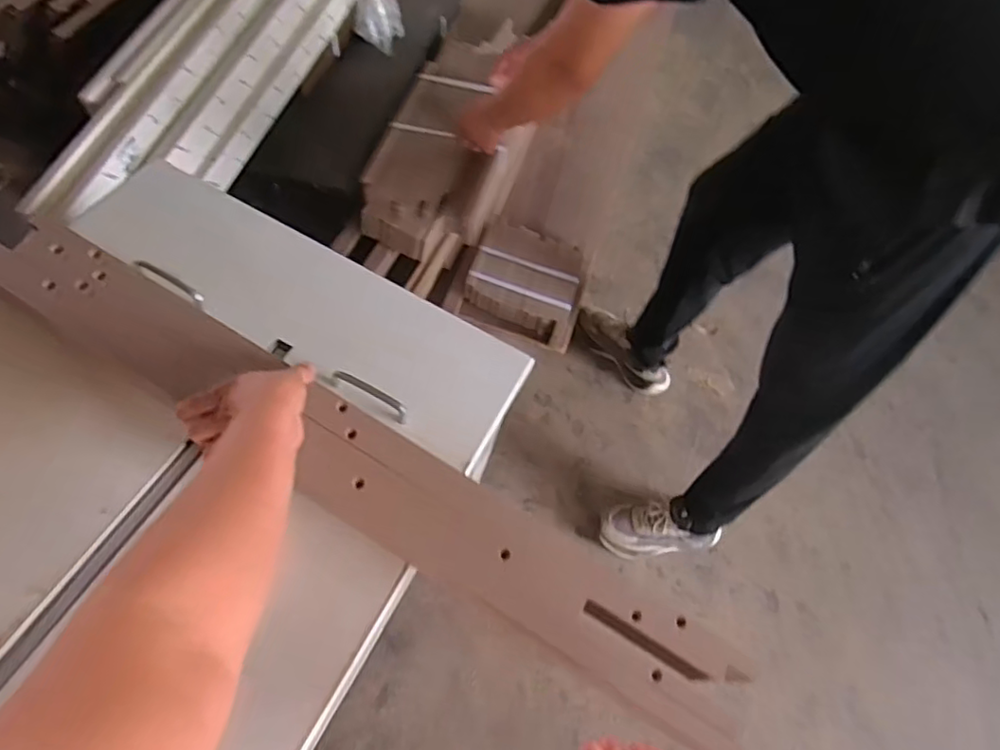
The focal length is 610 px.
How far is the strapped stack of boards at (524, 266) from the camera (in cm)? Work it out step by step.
Edge pixels: (474, 259), (577, 298)
Actual size: about 27.9 cm
Apparent size = sqrt((577 - 474)^2 + (298 - 259)^2) = 110 px
Distance = focal length * actual size / apparent size = 610 * 27.9 / 110 = 154.7 cm
